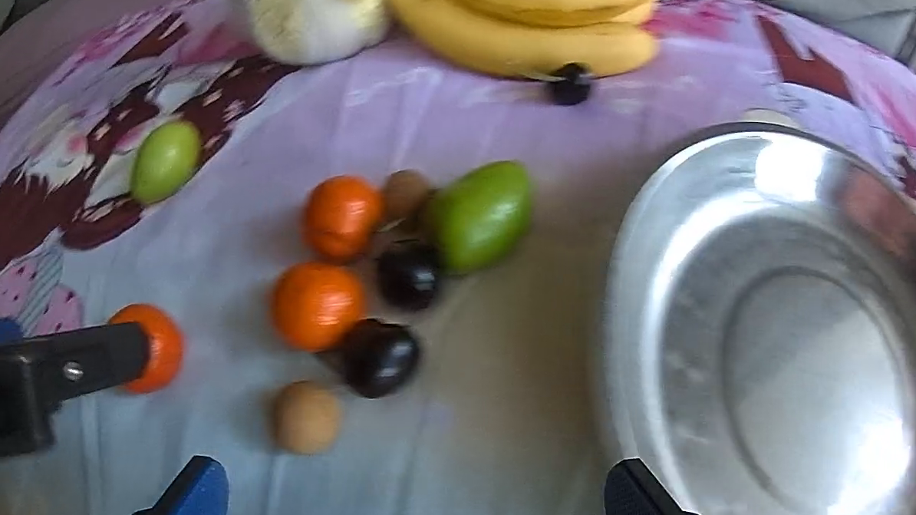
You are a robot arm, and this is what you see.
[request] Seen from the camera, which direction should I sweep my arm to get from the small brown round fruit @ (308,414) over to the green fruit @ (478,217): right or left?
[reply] right
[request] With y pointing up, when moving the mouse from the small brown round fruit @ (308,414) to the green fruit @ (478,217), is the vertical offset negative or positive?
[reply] positive
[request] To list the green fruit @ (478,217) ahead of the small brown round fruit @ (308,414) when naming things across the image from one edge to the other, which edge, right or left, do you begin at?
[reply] right
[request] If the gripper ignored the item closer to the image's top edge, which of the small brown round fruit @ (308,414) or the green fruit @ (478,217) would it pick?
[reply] the small brown round fruit
